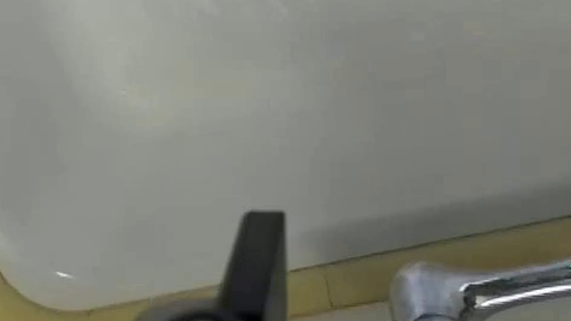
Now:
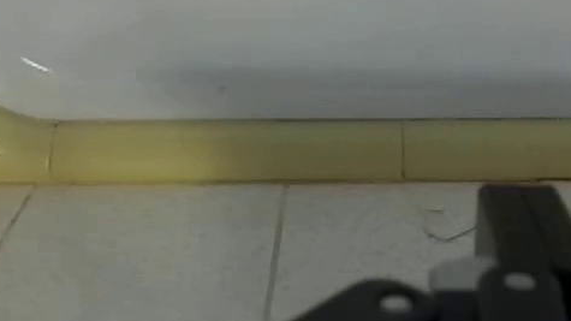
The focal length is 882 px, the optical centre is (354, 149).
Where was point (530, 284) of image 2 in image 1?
on the gripper
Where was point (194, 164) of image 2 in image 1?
out of view
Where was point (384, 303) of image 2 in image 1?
on the gripper
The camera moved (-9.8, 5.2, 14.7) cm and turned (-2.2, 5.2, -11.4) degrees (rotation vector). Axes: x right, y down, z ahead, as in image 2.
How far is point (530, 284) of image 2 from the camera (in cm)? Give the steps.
In image 1: it moves with the camera, so can't triangulate
Depth by eye ≈ 12.8 cm
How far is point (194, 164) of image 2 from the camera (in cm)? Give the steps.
In image 1: out of view, so can't triangulate
Depth by eye ≈ 37.8 cm
